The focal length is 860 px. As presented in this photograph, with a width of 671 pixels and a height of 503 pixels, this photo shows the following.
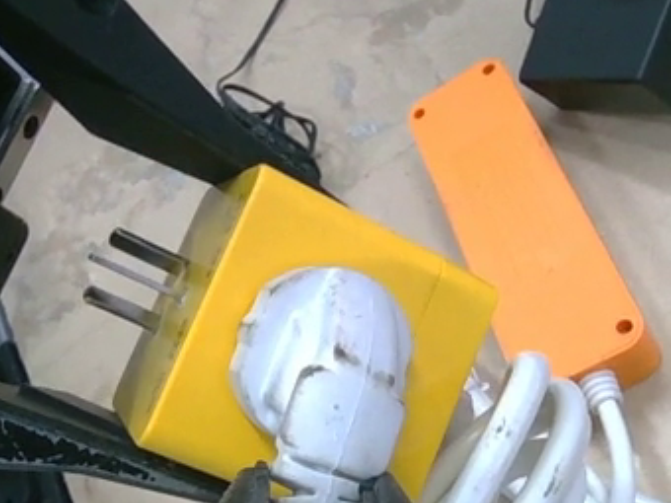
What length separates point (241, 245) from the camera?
0.164 meters

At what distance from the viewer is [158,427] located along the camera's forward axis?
157mm

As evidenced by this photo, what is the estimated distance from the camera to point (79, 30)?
6.34 inches

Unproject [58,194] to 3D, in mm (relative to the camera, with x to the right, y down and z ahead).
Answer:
(-191, -39, 596)

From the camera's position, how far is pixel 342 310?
5.80 inches

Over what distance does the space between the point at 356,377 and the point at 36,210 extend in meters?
0.512

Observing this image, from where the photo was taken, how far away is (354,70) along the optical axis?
48.6 centimetres

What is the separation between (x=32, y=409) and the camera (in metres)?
0.165

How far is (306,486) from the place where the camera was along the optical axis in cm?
12.2

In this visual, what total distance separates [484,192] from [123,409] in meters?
0.214

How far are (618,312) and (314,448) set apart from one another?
0.192 meters

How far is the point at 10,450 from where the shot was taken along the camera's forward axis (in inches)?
6.24

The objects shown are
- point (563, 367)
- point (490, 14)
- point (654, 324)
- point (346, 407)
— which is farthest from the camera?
point (490, 14)

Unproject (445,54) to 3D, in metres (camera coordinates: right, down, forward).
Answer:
(0.057, -0.101, 0.453)

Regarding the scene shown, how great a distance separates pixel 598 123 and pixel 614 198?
0.131ft

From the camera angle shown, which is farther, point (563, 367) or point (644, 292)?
point (644, 292)

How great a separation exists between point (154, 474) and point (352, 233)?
63 millimetres

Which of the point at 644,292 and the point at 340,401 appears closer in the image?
the point at 340,401

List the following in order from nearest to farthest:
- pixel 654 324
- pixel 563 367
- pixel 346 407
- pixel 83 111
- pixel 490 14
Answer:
1. pixel 346 407
2. pixel 83 111
3. pixel 563 367
4. pixel 654 324
5. pixel 490 14

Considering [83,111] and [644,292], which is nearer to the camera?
[83,111]

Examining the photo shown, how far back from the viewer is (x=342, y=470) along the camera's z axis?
13.4 cm

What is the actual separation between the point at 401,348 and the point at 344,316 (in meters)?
0.013

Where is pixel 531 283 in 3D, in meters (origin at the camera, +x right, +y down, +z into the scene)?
(0.074, 0.012, 0.323)
